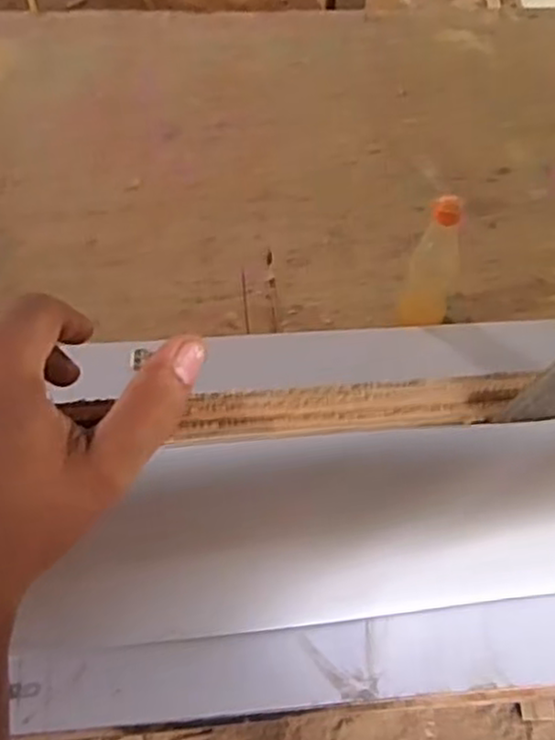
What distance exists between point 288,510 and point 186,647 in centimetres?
17.7

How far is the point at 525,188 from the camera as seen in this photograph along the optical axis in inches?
44.80

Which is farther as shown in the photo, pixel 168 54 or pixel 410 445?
pixel 168 54

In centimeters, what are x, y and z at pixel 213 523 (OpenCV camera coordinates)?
(-6.7, 16.5, 73.7)

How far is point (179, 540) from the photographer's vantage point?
2.385 feet

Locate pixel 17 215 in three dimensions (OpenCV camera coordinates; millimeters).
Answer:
(-377, -217, 1092)

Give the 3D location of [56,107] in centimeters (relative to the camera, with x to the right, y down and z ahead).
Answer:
(-35.7, -41.6, 123.9)

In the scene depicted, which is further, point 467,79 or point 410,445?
point 467,79

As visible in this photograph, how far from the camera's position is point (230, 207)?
1116mm

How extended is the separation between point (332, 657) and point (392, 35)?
113.8 cm

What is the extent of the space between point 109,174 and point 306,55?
1.516 ft

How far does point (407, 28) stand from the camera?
1.389 m

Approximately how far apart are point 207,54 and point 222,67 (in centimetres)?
4.2

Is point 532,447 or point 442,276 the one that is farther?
point 442,276

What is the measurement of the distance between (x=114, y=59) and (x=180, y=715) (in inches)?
42.71

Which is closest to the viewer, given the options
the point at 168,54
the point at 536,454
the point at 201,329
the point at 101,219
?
the point at 536,454

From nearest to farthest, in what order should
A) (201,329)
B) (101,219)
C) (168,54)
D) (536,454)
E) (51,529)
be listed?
(51,529) < (536,454) < (201,329) < (101,219) < (168,54)

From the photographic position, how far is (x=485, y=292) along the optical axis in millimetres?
1014

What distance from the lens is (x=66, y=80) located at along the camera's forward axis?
4.190ft

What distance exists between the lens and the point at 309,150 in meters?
1.196

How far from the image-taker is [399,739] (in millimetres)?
1400

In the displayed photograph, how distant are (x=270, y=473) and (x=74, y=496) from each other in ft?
1.601

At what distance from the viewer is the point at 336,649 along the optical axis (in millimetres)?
697
